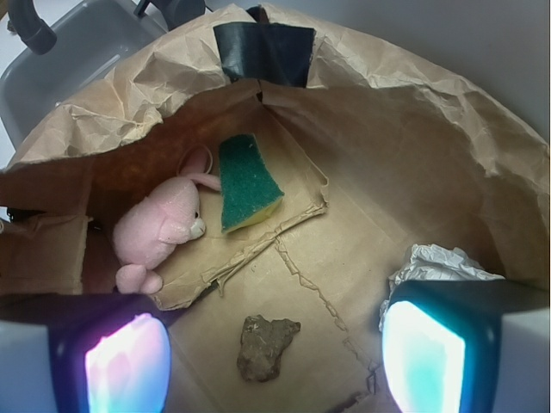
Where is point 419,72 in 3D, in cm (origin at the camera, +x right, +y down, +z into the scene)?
(6.2, -5.5, 10.7)

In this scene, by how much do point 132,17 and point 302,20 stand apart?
272 millimetres

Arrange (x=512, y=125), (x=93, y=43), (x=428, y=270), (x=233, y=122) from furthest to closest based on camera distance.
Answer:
(x=93, y=43) > (x=233, y=122) > (x=428, y=270) > (x=512, y=125)

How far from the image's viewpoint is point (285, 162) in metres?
0.201

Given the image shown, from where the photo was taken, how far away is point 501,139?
0.349ft

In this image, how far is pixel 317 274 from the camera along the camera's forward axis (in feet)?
0.605

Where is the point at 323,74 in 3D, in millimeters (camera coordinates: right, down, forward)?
(26, -57, 117)

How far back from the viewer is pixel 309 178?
0.197 meters

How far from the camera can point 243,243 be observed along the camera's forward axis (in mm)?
190

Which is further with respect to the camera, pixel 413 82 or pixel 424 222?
pixel 424 222

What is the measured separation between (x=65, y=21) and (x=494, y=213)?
423mm

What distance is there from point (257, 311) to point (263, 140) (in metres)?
0.118

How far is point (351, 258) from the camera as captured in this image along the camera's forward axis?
0.608ft

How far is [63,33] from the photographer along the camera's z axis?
0.967ft

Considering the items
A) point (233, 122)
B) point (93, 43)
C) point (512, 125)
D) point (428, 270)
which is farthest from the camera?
point (93, 43)

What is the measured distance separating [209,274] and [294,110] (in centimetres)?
12.8

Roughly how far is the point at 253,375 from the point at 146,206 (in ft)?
0.369

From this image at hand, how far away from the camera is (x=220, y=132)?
20.9 centimetres

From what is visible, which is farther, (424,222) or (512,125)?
(424,222)

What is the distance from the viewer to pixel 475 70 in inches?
4.42

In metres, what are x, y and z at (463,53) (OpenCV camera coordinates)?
(0.086, -0.067, 0.113)

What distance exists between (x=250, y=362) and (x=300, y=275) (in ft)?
0.199

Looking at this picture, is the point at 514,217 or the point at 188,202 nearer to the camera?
the point at 514,217
